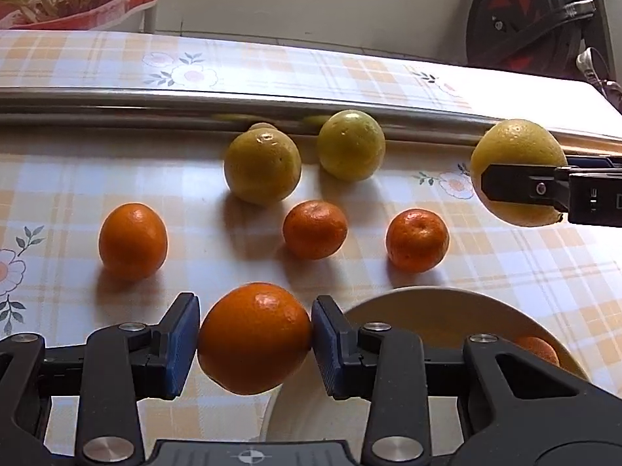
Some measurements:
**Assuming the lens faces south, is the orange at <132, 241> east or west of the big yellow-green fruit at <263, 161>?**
east

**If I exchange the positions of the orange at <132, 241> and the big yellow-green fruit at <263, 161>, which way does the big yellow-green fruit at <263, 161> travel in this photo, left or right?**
left

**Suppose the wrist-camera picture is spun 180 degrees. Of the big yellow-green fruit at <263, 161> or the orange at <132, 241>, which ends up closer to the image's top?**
the orange

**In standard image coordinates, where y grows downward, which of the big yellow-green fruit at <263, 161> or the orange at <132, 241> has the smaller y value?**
the big yellow-green fruit

